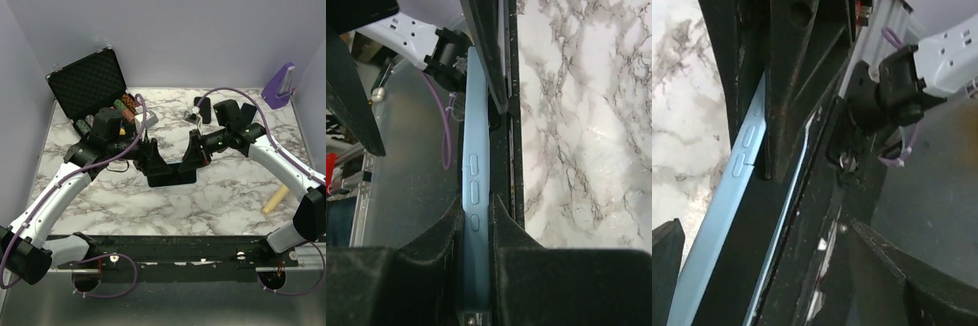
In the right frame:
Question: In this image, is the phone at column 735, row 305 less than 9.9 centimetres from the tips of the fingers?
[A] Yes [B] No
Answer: [A]

